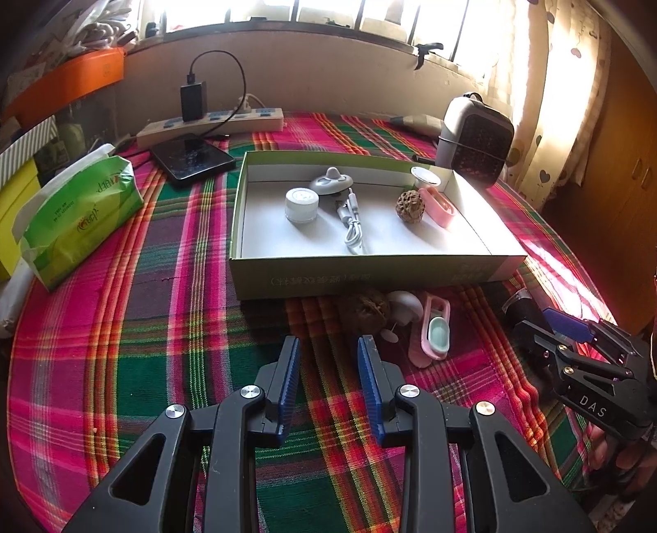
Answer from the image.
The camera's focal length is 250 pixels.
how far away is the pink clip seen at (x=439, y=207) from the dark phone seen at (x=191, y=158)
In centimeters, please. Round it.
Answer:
29 cm.
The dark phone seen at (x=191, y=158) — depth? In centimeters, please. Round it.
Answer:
25 cm.
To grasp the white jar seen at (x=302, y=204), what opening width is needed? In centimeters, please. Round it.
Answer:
3 cm.
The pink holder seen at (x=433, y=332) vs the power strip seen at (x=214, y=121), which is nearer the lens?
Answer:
The pink holder.
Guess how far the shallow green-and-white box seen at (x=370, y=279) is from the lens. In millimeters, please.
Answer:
154 mm.
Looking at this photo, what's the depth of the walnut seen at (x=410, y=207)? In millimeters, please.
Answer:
209 mm.
